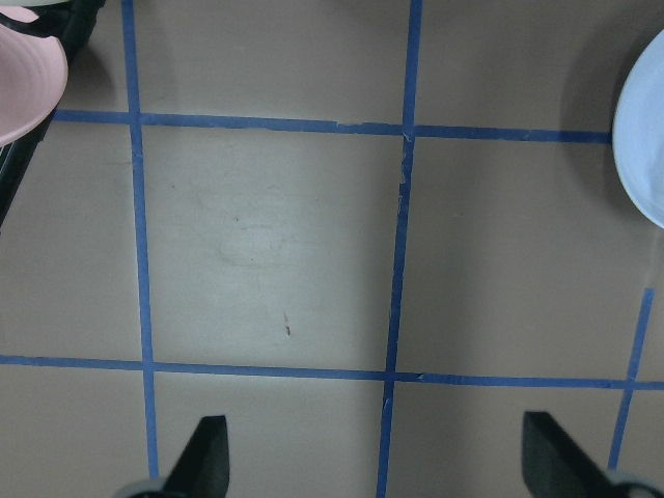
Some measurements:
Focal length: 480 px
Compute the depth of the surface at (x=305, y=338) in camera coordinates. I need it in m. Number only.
0.478

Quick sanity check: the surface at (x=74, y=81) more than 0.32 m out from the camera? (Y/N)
Y

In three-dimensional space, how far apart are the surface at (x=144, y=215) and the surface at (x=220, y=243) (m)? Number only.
0.074

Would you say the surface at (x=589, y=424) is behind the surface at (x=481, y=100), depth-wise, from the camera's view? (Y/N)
Y

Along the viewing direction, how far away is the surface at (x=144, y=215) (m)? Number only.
0.448

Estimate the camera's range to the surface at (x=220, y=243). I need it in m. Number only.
0.454

